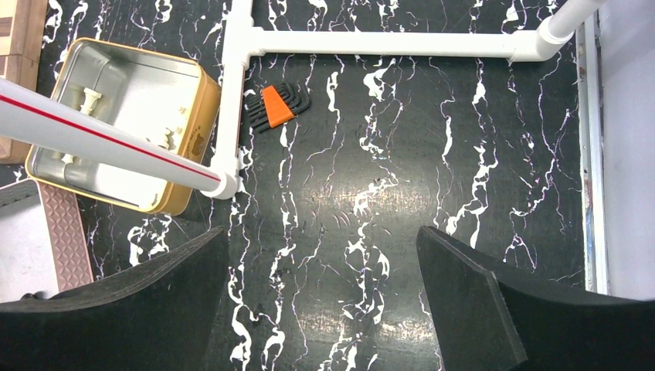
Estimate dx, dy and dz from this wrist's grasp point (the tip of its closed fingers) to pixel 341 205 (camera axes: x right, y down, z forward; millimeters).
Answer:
(18, 0, 251)

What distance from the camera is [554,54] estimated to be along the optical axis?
1.300 ft

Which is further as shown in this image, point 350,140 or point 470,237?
point 350,140

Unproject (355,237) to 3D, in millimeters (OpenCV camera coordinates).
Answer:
(32, 57, 393)

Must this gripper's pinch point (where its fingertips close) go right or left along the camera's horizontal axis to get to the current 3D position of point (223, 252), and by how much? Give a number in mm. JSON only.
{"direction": "left", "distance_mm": 42}

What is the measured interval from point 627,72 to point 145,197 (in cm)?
59.3

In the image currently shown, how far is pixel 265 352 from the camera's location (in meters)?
0.385

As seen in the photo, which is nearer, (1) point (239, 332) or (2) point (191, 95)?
(1) point (239, 332)

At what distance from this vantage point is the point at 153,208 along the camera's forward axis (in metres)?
0.363

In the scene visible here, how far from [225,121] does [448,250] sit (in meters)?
0.350

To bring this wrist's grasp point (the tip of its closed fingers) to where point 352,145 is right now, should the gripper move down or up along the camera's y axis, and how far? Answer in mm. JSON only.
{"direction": "up", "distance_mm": 72}

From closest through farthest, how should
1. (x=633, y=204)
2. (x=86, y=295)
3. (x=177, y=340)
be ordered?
(x=86, y=295), (x=177, y=340), (x=633, y=204)

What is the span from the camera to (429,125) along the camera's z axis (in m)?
0.401

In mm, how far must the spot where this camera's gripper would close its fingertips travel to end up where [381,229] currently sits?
251

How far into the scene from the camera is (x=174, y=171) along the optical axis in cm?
27.7

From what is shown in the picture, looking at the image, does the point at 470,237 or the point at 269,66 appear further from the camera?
the point at 269,66

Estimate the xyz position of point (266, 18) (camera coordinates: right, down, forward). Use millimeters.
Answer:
(-82, -229, 447)

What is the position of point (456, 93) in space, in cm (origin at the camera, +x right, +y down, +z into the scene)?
(15.6, -11.5, 40.3)

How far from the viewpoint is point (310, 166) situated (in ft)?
1.348

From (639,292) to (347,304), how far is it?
1.005 ft

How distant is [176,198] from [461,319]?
36.5 centimetres

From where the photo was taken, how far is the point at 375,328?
1.233 ft

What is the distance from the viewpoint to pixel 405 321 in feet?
1.224

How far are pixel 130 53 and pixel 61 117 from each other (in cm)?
30.8

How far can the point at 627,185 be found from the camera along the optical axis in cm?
36.8

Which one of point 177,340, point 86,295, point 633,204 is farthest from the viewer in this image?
point 633,204

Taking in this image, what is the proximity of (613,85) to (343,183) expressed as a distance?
1.124 ft
